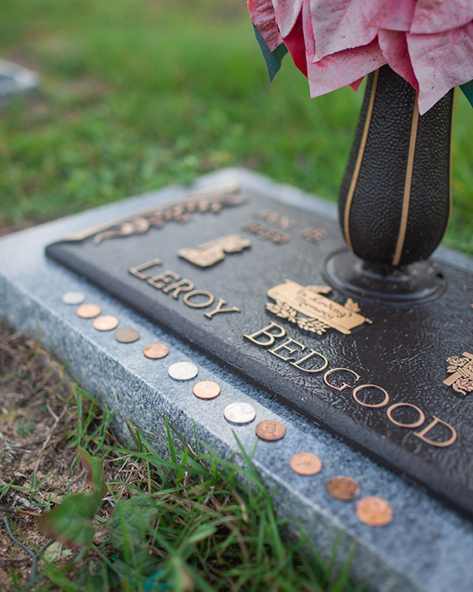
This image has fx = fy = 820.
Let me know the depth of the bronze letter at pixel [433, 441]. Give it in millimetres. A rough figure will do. around 473 millimeters
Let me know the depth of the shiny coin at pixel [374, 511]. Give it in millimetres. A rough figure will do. around 451 millimeters
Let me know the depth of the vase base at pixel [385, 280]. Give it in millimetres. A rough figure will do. around 615 millimeters
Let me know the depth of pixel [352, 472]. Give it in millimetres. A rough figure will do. around 473 millimeters
